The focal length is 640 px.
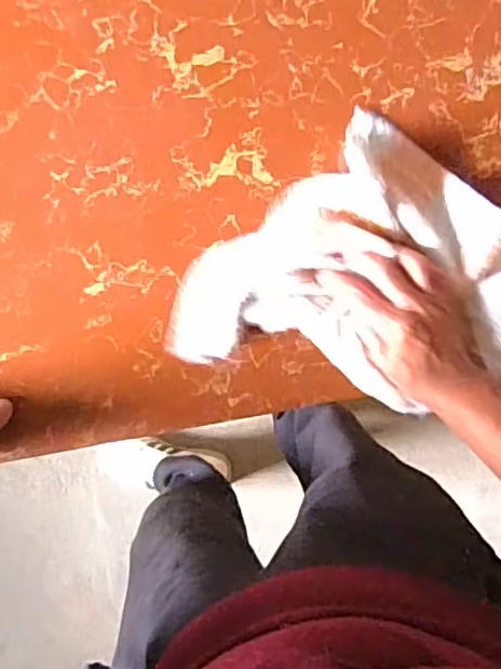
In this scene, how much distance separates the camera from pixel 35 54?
1.616 ft

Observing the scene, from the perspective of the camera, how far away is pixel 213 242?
51.5 cm

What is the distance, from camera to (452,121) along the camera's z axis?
19.99 inches

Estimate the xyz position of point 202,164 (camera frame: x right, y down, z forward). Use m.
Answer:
(-0.039, -0.138, 0.509)

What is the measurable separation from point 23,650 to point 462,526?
40.65 inches

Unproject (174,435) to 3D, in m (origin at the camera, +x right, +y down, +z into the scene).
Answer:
(-0.137, 0.177, 1.162)

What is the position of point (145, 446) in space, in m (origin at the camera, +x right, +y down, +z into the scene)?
(-0.187, 0.196, 1.146)

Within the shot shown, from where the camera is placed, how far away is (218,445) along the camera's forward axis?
1158 mm

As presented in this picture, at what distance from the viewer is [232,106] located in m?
0.504

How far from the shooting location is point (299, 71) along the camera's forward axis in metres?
0.500

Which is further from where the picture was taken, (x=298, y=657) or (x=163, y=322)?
(x=163, y=322)

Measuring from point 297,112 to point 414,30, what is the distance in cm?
11.5

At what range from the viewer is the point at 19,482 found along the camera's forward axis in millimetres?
1177

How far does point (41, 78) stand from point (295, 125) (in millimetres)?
206

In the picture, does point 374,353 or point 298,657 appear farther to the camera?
point 374,353

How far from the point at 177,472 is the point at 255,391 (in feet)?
1.855

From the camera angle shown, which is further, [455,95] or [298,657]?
[455,95]

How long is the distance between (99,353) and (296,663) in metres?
0.304

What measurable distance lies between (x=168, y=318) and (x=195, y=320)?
0.97 inches

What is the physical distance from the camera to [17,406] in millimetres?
527

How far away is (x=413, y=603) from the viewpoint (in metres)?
0.366
